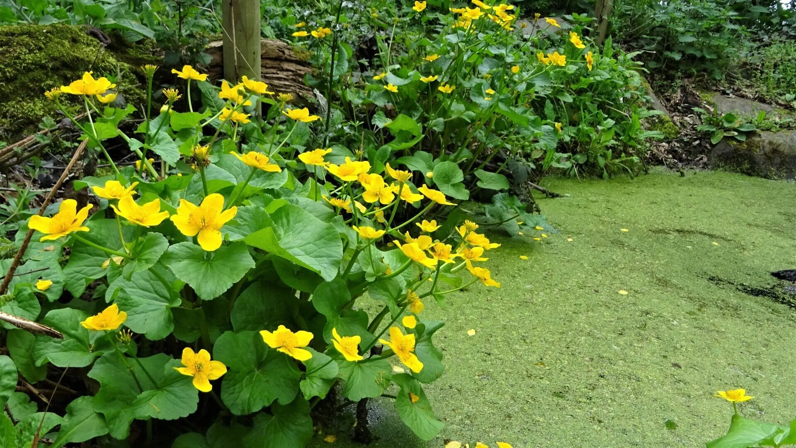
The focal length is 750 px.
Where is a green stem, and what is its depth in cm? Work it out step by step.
Position in the image: (100, 247)
Endpoints: (71, 235), (130, 258)
Size in pixels = √((130 - 71)² + (258 - 235)²) = 63 px
True size ≈ 4.3 cm
Depth = focal length · true size / size in pixels = 750 · 4.3 / 63 = 51.2 cm
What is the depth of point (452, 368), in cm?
77.9
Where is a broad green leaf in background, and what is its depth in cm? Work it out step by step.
Position in the image: (301, 240)
Endpoints: (257, 231), (341, 258)
Size in pixels = √((341 - 257)² + (258 - 231)²) = 88 px
True size ≈ 6.8 cm
Depth = focal length · true size / size in pixels = 750 · 6.8 / 88 = 58.0 cm
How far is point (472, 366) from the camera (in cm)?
78.4
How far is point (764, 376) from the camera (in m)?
0.831
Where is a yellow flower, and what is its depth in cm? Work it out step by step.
Position in the image: (204, 220)
Endpoints: (172, 221), (234, 216)
Size in pixels = √((234 - 172)² + (221 - 216)²) = 62 px
True size ≈ 4.2 cm
Depth = focal length · true size / size in pixels = 750 · 4.2 / 62 = 50.8 cm
